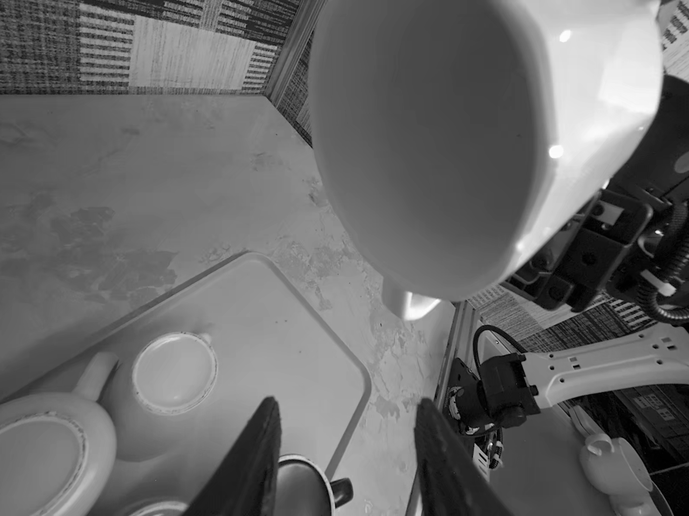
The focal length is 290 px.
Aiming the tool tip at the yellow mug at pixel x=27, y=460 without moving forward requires 7.1 inches to the left and 3.3 inches down.
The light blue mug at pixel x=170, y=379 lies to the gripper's left.
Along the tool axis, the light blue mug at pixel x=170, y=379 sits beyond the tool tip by 3.6 inches.
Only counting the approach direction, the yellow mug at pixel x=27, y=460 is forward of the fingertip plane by 1.4 inches.
